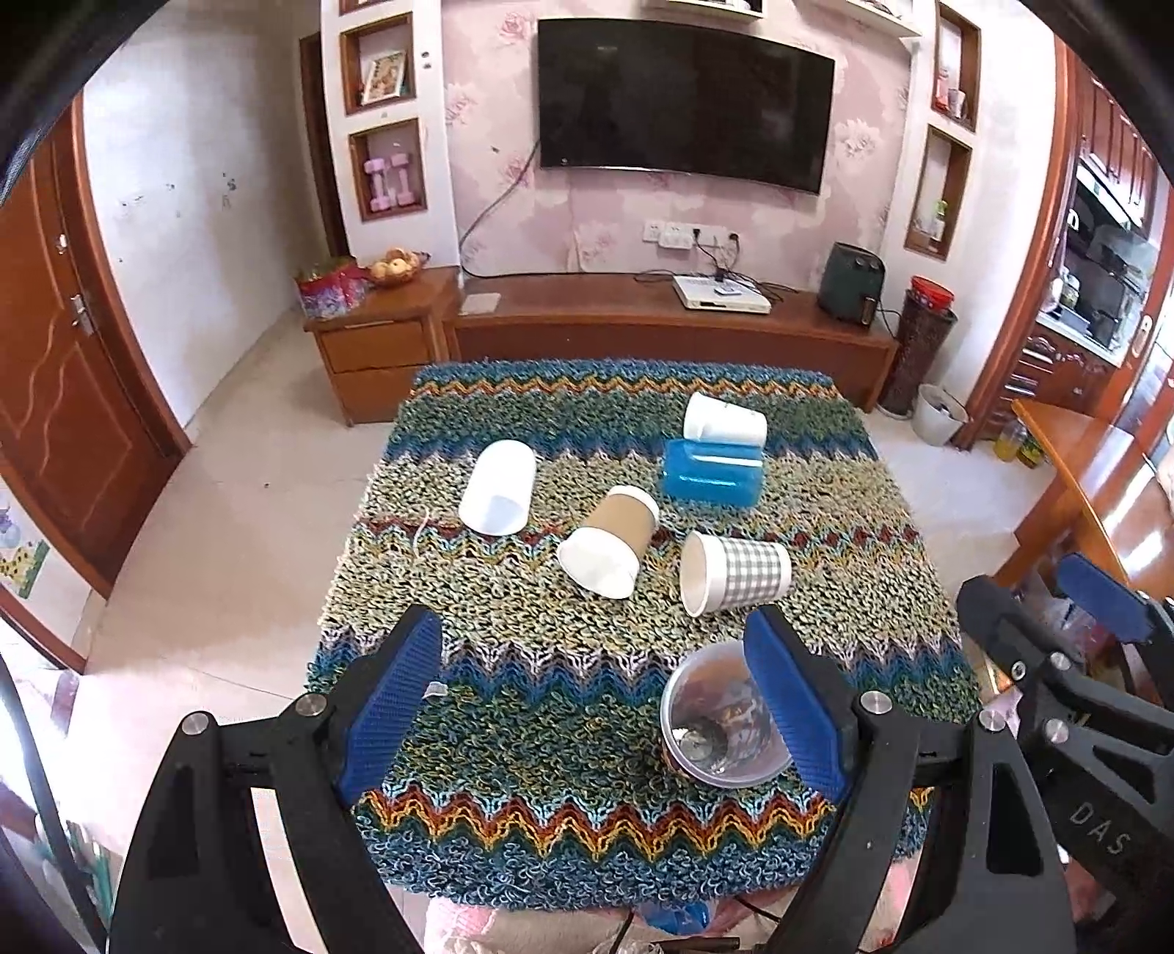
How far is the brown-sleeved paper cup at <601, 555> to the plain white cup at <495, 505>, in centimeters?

Roughly 12.0 centimeters

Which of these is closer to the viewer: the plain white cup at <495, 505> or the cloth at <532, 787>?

The cloth

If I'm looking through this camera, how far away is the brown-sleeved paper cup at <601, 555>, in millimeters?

Roughly 364 millimeters

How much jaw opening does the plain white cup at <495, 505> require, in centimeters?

Roughly 6.4 centimeters

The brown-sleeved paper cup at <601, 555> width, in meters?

Roughly 0.059 meters

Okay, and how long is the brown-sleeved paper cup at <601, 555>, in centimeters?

Roughly 9.9 centimeters

